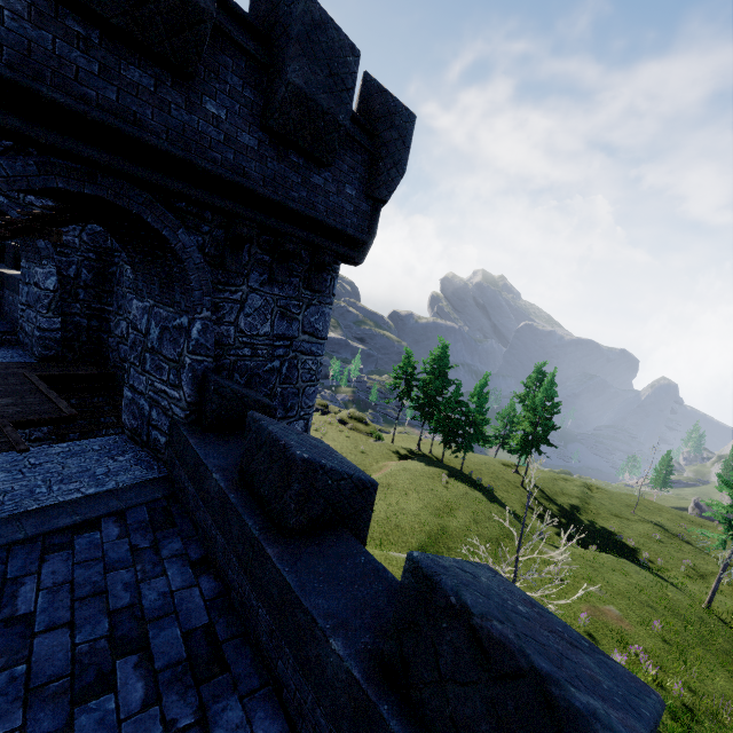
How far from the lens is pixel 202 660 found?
346 cm

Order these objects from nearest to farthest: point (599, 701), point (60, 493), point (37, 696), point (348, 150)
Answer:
point (599, 701) → point (37, 696) → point (60, 493) → point (348, 150)

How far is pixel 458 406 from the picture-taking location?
3775 cm

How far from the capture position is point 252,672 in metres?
3.41

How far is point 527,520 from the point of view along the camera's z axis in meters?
33.4

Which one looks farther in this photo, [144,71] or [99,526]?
[99,526]

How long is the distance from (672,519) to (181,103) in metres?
54.3

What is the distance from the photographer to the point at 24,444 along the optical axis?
20.4 feet

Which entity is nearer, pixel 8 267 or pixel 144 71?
pixel 144 71

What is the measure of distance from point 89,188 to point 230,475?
3907mm

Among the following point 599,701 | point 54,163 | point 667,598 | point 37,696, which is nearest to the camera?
point 599,701

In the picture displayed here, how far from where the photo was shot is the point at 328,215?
7.05 metres

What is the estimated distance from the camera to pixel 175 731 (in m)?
2.89

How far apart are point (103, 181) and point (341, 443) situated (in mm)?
38168

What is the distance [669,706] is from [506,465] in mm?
34370

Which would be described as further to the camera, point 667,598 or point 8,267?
point 667,598

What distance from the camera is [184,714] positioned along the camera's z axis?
3.01 meters

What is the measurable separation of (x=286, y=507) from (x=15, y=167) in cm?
458

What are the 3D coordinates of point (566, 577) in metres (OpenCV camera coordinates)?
(11.87, 12.55, 21.77)

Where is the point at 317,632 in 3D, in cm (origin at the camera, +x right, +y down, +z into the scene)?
(-38, 207, 285)

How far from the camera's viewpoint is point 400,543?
2198 centimetres

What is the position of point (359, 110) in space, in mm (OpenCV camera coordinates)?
(-150, -5165, 7395)

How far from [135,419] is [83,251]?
721 cm
